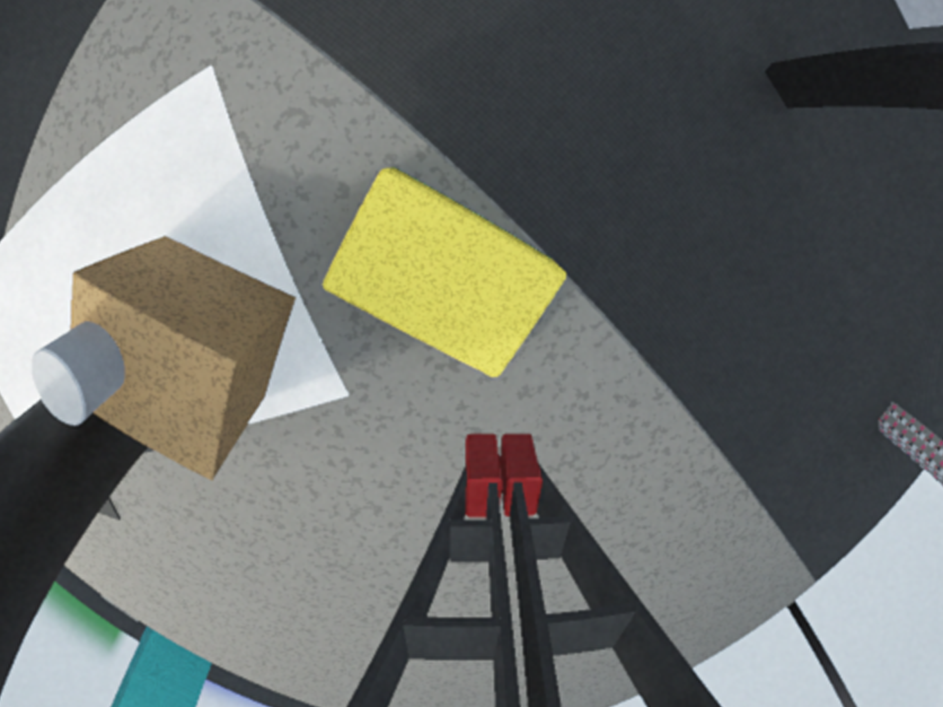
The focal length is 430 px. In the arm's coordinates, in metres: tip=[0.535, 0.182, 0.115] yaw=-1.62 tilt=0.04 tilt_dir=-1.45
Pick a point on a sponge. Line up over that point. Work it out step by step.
Sponge: at (442, 273)
Going straight down, the gripper lands at: (468, 297)
Error right in the picture ≈ -0.013 m
Error up in the picture ≈ 0.011 m
Picture right, in the arm's axes = (cos(yaw), sin(yaw)) = (cos(-1.62), sin(-1.62)) = (-0.049, -0.999)
Picture up, in the arm's axes = (-sin(yaw), cos(yaw)) = (0.999, -0.049)
Move = error right × picture right + error up × picture up = -0.013 × (-0.049, -0.999) + 0.011 × (0.999, -0.049) = (0.012, 0.012) m
New position = tip + move = (0.535, 0.182) + (0.012, 0.012) = (0.547, 0.194) m
Distance to move = √(0.012² + 0.012²) = 0.017 m
Already lined up (within 0.02 m)? 0.017 < 0.02, so yes
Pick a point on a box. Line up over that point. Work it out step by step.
Box: at (184, 347)
Going straight down, the gripper lands at: (468, 297)
Error right in the picture ≈ -0.122 m
Error up in the picture ≈ -0.003 m
Picture right, in the arm's axes = (cos(yaw), sin(yaw)) = (cos(-1.62), sin(-1.62)) = (-0.049, -0.999)
Picture up, in the arm's axes = (-sin(yaw), cos(yaw)) = (0.999, -0.049)
Move = error right × picture right + error up × picture up = -0.122 × (-0.049, -0.999) + (-0.003) × (0.999, -0.049) = (0.003, 0.122) m
New position = tip + move = (0.535, 0.182) + (0.003, 0.122) = (0.538, 0.304) m
Distance to move = √(0.003² + 0.122²) = 0.122 m
Already lined up (within 0.02 m)? 0.122 ≥ 0.02, so no
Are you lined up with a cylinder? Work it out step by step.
Cylinder: at (78, 372)
Going straight down, the gripper lands at: (468, 297)
Error right in the picture ≈ -0.162 m
Error up in the picture ≈ -0.003 m
Picture right, in the arm's axes = (cos(yaw), sin(yaw)) = (cos(-1.62), sin(-1.62)) = (-0.049, -0.999)
Picture up, in the arm's axes = (-sin(yaw), cos(yaw)) = (0.999, -0.049)
Move = error right × picture right + error up × picture up = -0.162 × (-0.049, -0.999) + (-0.003) × (0.999, -0.049) = (0.005, 0.162) m
New position = tip + move = (0.535, 0.182) + (0.005, 0.162) = (0.540, 0.344) m
Distance to move = √(0.005² + 0.162²) = 0.162 m
Lined up (within 0.02 m)? 0.162 ≥ 0.02, so no
